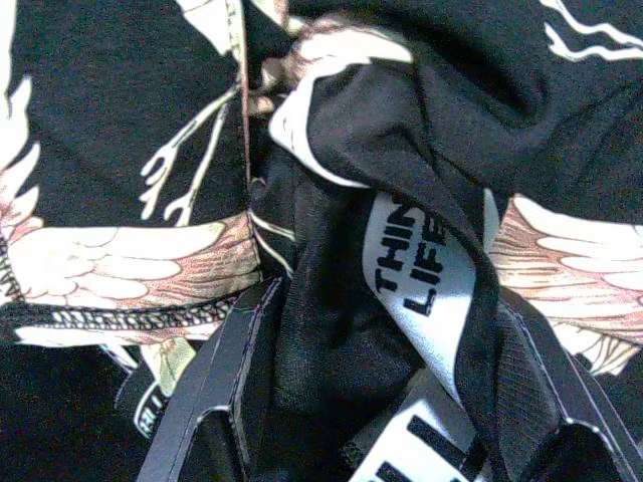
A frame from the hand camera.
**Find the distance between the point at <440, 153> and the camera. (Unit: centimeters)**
8 centimeters.

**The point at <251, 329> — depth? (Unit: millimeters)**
83 millimeters.

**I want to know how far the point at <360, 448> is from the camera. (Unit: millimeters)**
97 millimeters.

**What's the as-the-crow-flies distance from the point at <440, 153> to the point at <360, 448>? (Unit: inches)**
3 inches.

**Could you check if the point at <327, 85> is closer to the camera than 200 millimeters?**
Yes.

